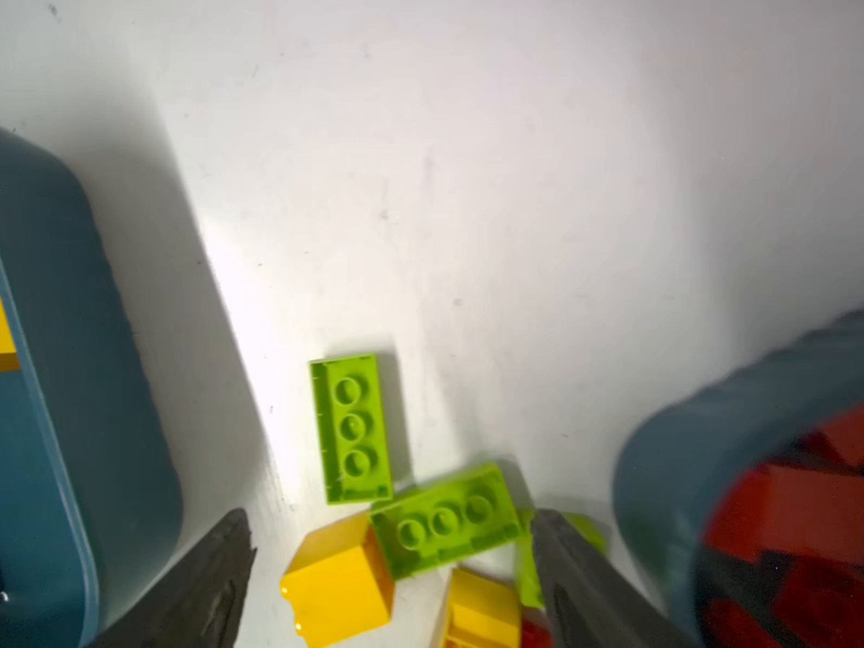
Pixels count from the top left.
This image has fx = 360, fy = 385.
Operator: Would a line sliding down from the top of the photo reach the lime green lego at (346, 392) before the green brick at (530, 592)?
(A) yes (B) no
Robot: (A) yes
Operator: Pulled directly away from the camera, would the green brick at (530, 592) lead the way ahead of the lime green lego at (346, 392)?
(A) yes (B) no
Robot: (B) no
Operator: Compared with the green brick at (530, 592), does the yellow brick at (336, 584) need the focus ring turned more toward minimum focus?
(A) no (B) yes
Robot: (A) no
Operator: After mirroring the image left-to-right, would the green brick at (530, 592) sit to the right or left of the lime green lego at (346, 392)?
(A) left (B) right
Robot: (A) left
Operator: Sweeping across the image from its left edge, which of the lime green lego at (346, 392) or the green brick at (530, 592) would the gripper draw level with first?
(A) the lime green lego (B) the green brick
Robot: (A) the lime green lego
